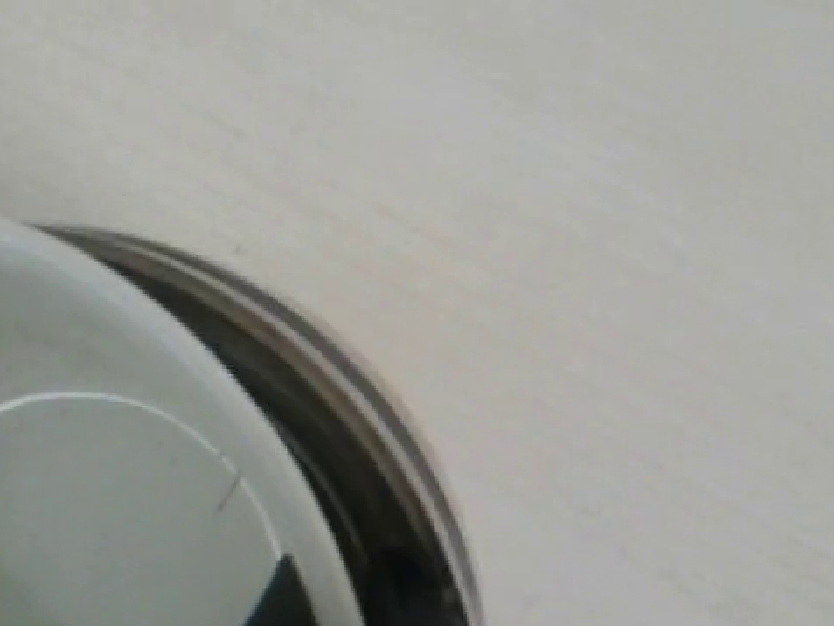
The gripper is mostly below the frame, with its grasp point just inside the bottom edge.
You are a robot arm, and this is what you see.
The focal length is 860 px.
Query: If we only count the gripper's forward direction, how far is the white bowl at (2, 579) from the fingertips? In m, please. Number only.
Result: 0.036
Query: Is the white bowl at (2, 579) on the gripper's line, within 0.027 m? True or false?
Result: false
